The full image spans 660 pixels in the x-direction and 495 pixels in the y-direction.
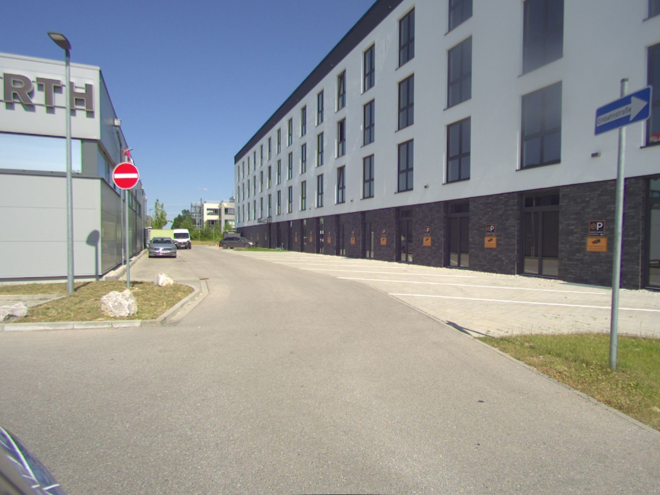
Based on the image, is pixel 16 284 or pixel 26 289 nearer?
pixel 26 289

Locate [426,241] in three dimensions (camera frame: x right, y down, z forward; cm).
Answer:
(451, -25, 1898)

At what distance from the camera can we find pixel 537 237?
13.9 metres

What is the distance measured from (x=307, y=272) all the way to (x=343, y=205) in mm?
11974

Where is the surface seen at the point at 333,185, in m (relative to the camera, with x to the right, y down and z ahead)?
(0.31, -4.28, 29.30)

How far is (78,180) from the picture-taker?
43.3 ft

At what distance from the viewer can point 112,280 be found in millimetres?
12526

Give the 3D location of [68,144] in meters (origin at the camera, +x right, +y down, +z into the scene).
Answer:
(-6.04, -2.31, 9.72)

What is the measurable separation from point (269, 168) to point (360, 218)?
2344 cm

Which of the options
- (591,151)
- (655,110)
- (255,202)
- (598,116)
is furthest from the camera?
(255,202)

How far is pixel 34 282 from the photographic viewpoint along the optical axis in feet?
42.3

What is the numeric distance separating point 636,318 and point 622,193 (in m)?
5.83

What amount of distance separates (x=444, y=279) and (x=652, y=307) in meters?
6.08

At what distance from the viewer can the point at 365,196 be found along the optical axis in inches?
985

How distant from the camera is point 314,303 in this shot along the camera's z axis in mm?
8625

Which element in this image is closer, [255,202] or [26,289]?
[26,289]

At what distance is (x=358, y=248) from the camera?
2567 centimetres

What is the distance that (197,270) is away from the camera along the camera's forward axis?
1838 cm

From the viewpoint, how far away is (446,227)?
58.8 ft

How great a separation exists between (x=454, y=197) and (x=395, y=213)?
494 centimetres

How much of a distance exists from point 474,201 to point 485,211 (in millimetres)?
730

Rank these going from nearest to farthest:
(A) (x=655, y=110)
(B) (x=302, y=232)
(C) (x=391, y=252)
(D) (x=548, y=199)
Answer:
(A) (x=655, y=110)
(D) (x=548, y=199)
(C) (x=391, y=252)
(B) (x=302, y=232)

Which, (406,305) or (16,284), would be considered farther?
(16,284)
